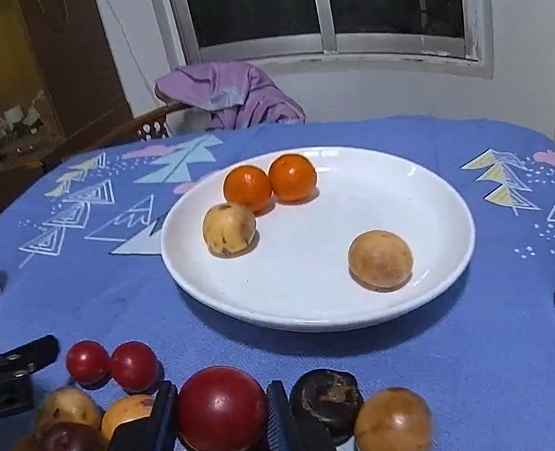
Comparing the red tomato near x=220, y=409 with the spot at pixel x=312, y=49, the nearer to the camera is the red tomato near x=220, y=409.
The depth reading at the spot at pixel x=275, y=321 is 8 in.
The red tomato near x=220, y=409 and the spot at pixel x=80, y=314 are 9 in apart.
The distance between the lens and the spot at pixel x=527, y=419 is 7 in.
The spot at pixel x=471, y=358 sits 8 in from the camera.
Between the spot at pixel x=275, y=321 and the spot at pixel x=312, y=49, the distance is 53 in.
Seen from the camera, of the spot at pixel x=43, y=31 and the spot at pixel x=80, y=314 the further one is the spot at pixel x=43, y=31.
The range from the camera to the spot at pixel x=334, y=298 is 10 in.
